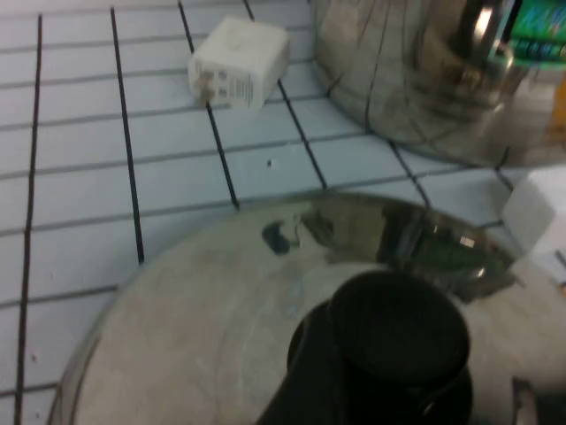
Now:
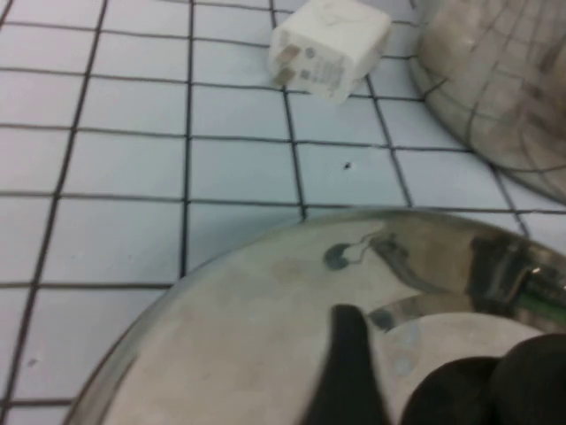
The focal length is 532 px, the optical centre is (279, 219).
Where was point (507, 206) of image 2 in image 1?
[405, 173]
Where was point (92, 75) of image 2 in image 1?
[39, 124]
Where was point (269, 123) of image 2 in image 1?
[198, 137]
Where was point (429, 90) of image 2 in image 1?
[331, 86]
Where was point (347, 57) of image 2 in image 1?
[253, 73]
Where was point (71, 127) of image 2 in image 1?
[29, 173]
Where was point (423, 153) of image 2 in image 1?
[332, 141]
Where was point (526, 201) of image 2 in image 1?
[420, 166]
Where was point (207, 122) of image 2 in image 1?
[145, 146]
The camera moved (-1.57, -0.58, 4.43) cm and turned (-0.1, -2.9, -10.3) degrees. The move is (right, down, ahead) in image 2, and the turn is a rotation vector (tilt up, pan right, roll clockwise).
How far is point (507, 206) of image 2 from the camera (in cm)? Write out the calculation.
Same point in image 1: (405, 173)
Lens distortion: small
With the camera's turn undone = (405, 173) rotated by (0.1, 2.9, 10.3) degrees = (440, 197)
Disparity in x = 440 − 507 = -67 px
Pixels from centre = 440 − 279 = 161 px
Depth = (focal length × move right − pixels from centre × move ahead) ÷ disparity = (532 × (-1.57) − 161 × 4.43) ÷ (-67) = (-835.24 − 713.23) ÷ (-67) = -1548.47 ÷ (-67) = 23.1 cm
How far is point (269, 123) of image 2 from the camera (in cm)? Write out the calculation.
Same point in image 1: (198, 137)
Lens distortion: small
With the camera's turn undone = (198, 137) rotated by (0.1, 2.9, 10.3) degrees = (241, 126)
Disparity in x = 241 − 269 = -28 px
Pixels from centre = 241 − 279 = -38 px
Depth = (focal length × move right − pixels from centre × move ahead) ÷ disparity = (532 × (-1.57) − (-38) × 4.43) ÷ (-28) = (-835.24 − (-168.34)) ÷ (-28) = -666.9 ÷ (-28) = 23.8 cm
